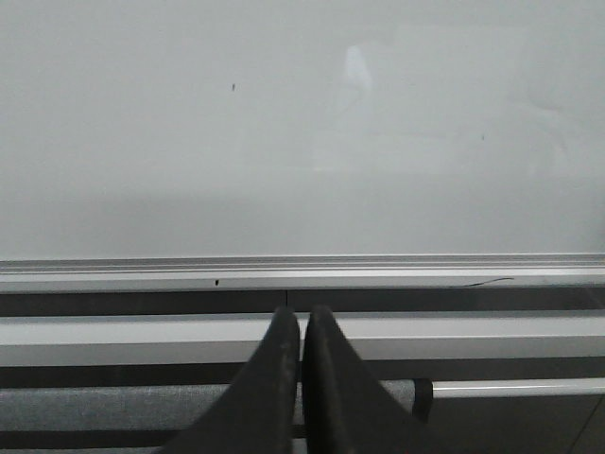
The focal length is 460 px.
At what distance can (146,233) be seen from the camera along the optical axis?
8.71 inches

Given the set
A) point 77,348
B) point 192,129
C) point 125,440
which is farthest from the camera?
point 125,440

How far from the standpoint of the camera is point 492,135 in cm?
19.6

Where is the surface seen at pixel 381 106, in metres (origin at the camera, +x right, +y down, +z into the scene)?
(0.032, -0.041, 0.188)

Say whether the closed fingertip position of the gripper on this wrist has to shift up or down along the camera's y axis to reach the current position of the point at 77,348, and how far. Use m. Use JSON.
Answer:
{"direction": "down", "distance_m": 0.045}

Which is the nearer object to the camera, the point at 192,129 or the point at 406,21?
the point at 406,21

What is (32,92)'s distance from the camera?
0.600 ft

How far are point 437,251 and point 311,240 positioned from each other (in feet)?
0.204

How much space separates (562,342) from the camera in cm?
26.5

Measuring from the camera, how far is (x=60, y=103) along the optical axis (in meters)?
0.186

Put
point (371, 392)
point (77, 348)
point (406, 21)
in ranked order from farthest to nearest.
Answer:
point (77, 348)
point (406, 21)
point (371, 392)

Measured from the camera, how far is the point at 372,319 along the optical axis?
0.879 ft

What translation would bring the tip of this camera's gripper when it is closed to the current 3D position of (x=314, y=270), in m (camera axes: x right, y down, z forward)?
(0.006, -0.001, 0.120)

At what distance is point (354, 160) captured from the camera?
0.660 ft

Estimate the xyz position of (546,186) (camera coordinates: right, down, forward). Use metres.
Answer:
(0.109, -0.010, 0.210)

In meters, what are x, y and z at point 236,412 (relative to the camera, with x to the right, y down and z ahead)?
(-0.010, 0.030, 0.070)

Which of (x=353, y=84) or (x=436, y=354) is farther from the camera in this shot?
(x=436, y=354)

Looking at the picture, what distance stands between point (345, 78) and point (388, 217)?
69 millimetres

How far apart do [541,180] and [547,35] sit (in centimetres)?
6.3

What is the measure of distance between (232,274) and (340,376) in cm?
16.0

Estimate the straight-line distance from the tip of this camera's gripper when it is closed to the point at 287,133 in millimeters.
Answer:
101

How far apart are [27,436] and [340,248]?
249mm

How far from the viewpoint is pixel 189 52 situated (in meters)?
0.175

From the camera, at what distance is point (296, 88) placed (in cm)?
18.3

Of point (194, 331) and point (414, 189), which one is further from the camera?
point (194, 331)

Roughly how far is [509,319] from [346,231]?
11.9cm

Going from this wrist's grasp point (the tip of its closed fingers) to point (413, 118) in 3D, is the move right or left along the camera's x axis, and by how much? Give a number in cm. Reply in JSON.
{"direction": "right", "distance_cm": 4.5}
